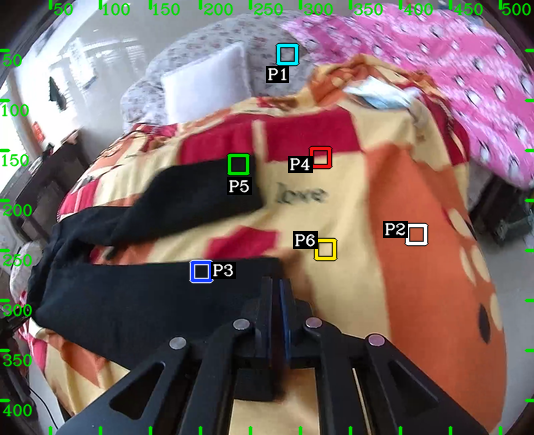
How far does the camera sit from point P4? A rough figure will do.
Depth: 0.23 m.
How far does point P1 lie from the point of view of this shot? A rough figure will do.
I'd say 0.63 m.
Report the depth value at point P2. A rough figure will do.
Estimated at 0.15 m.
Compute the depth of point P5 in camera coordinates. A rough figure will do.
Somewhere near 0.23 m.
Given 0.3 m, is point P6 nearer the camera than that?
yes
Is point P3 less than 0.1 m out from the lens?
no
